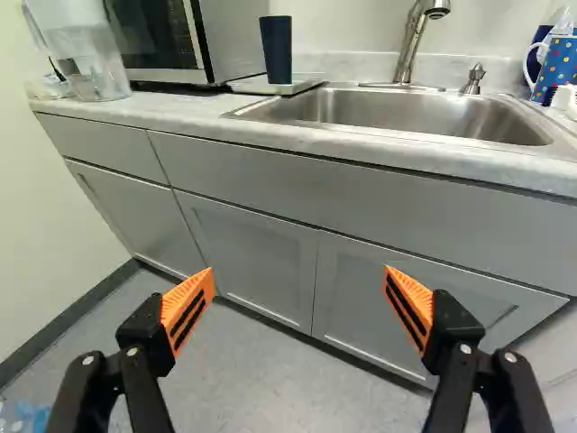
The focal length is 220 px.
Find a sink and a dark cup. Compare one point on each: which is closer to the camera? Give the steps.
Sink: at (420, 115), depth ≈ 66.7 cm
Dark cup: at (277, 48), depth ≈ 58.6 cm
Depths: 58.6 < 66.7
Closer to the camera: dark cup
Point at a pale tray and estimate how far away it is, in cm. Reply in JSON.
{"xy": [305, 84], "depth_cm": 63.3}
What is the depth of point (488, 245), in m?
0.35
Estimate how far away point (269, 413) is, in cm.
76.4
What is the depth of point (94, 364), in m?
0.10
